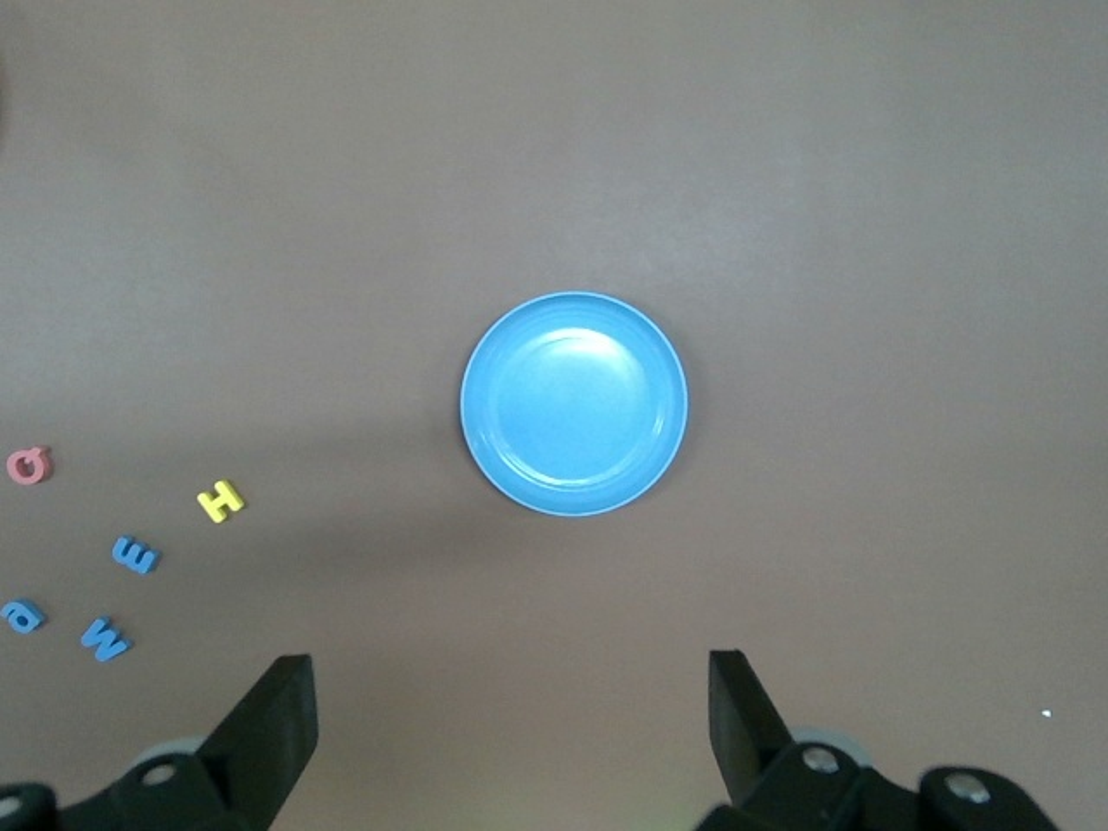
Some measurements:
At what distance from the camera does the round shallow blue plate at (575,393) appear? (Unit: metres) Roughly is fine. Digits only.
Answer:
0.60
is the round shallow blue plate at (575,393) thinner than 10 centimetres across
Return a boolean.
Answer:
false
